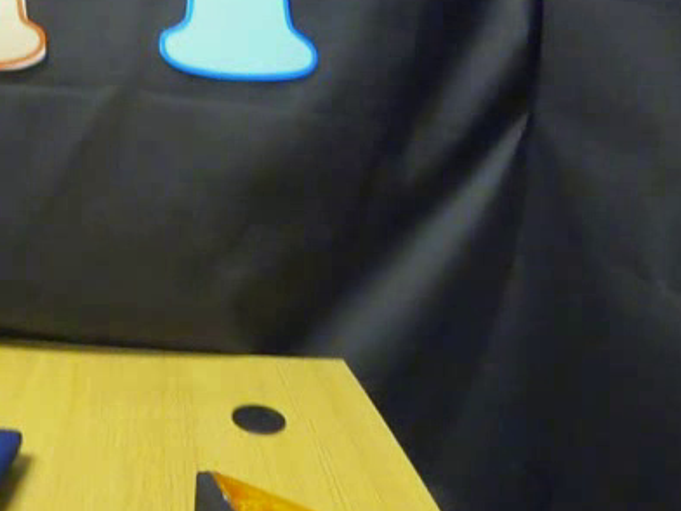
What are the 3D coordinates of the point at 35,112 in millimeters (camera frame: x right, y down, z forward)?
(-308, -177, 500)

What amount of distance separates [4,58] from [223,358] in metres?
0.477

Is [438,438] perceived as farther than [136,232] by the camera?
Yes

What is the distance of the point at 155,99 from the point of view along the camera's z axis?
0.545 metres

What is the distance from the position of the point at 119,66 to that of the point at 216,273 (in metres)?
0.288

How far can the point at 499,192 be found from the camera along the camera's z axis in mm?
754

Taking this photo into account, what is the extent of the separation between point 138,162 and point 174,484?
37.4 centimetres

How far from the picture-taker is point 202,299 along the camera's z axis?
25.38 inches

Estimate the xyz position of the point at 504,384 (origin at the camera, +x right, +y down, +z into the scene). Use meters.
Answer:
(0.272, 0.209, 0.813)

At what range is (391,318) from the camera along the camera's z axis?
2.478 feet

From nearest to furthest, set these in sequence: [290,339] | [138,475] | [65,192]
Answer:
[138,475] → [65,192] → [290,339]

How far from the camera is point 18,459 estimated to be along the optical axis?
383mm

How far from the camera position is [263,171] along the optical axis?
613 millimetres

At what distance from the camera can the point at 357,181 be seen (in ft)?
2.170

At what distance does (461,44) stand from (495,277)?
0.351m

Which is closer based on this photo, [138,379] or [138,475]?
[138,475]

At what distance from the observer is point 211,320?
25.99 inches

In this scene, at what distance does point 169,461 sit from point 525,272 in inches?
22.49

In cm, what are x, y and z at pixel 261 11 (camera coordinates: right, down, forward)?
(-6.1, -29.9, 55.9)

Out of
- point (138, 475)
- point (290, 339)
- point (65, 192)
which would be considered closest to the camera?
point (138, 475)

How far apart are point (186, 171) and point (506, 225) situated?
456 mm

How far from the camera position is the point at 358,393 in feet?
2.166
